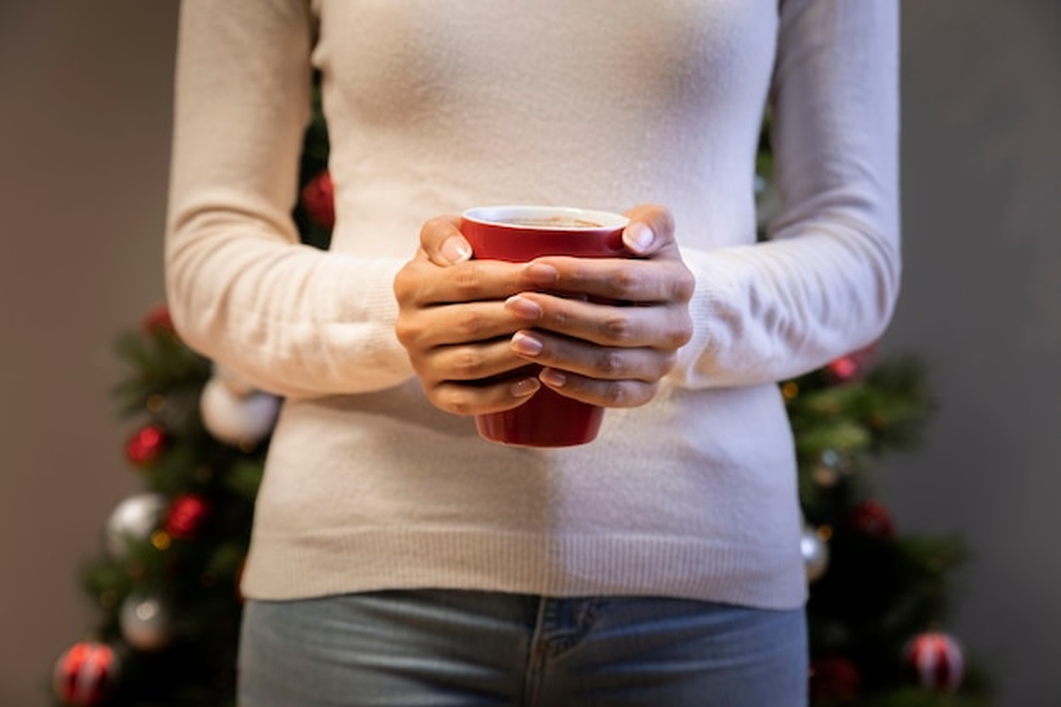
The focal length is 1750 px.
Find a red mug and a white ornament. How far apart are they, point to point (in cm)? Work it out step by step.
Red mug: pixel (522, 248), depth ≈ 80.2 cm
White ornament: pixel (236, 414), depth ≈ 156.3 cm
Difference across the image ≈ 27.9 cm
Depth difference = 156.3 − 80.2 = 76.1 cm
Distance = √(difference across the image² + depth difference²) = √(27.9² + 76.1²) = 81.1 cm
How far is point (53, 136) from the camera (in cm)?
188.8
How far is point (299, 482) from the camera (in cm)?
96.8
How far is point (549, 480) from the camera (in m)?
0.927
